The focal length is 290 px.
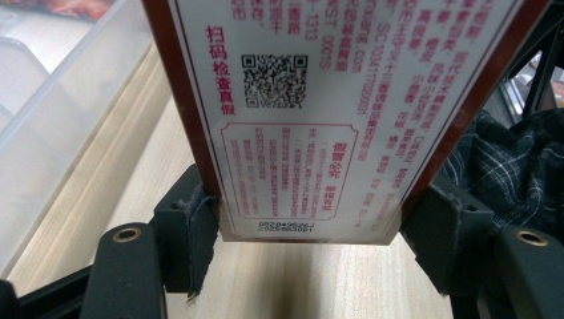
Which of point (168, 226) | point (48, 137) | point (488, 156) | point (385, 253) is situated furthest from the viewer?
point (488, 156)

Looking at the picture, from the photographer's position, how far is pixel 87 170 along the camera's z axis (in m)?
0.16

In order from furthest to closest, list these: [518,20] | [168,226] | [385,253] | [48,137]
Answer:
[385,253] → [48,137] → [168,226] → [518,20]

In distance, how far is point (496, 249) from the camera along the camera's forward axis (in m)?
0.06

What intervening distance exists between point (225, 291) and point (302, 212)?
78mm

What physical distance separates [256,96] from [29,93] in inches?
5.44

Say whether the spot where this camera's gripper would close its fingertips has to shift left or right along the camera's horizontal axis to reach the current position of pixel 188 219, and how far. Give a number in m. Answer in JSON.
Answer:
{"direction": "left", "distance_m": 0.031}

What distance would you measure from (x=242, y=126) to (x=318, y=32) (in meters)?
0.02

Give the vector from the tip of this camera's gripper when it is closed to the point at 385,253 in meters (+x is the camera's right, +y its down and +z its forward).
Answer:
(0.045, 0.042, 0.038)

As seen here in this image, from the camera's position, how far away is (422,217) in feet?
0.25

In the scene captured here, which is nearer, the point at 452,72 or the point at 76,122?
the point at 452,72

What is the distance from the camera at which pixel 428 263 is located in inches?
2.89

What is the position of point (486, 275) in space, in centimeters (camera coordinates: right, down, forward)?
(4.6, 2.6, 6.4)

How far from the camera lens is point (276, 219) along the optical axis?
0.274 ft

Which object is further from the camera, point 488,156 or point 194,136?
point 488,156

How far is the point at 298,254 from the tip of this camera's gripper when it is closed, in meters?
0.05

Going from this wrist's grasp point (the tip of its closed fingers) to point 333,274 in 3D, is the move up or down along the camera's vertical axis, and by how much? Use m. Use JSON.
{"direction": "down", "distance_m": 0.049}

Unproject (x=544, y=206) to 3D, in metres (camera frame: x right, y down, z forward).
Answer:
(0.193, 0.034, 0.210)

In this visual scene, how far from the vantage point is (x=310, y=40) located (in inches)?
1.86

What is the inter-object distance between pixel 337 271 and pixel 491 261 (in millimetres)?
89

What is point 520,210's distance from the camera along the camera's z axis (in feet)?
0.68

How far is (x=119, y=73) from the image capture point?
17.8 centimetres

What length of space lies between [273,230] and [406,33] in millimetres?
63

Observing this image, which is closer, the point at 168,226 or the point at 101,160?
the point at 168,226

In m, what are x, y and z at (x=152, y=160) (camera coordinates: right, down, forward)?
(-0.075, 0.000, 0.166)

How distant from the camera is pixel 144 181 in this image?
0.16 m
